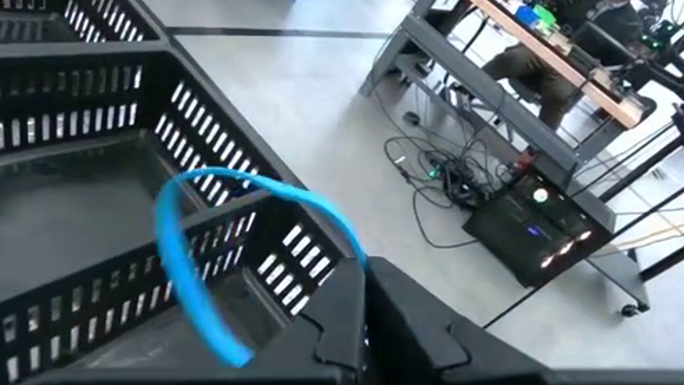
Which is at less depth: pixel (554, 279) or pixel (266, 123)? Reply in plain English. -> pixel (266, 123)
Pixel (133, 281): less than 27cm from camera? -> yes
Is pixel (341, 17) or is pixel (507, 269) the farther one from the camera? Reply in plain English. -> I think pixel (341, 17).
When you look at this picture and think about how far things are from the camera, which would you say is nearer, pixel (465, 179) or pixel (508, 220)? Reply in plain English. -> Pixel (508, 220), it seems.
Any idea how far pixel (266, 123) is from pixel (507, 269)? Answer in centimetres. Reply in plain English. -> About 140cm, straight-line.
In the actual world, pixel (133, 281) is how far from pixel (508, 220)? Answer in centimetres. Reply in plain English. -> It comes to 232cm.
